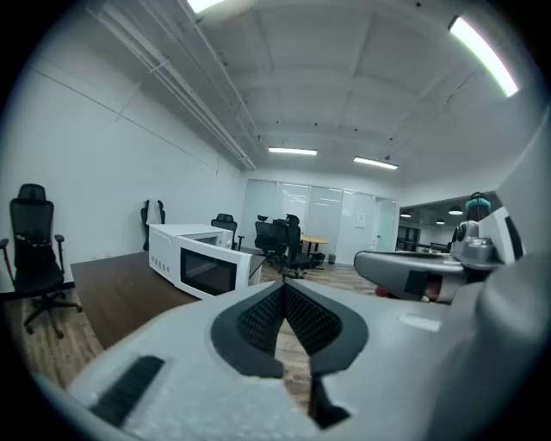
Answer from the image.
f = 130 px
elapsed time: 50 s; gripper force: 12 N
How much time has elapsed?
50 s
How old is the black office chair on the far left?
The photo doesn't show how old that chair is, so I can't tell.
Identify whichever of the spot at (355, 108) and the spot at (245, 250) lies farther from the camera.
The spot at (245, 250)
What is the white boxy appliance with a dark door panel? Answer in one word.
Microwave
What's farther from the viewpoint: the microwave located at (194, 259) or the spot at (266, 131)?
The spot at (266, 131)
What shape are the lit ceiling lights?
Long, thin rectangles
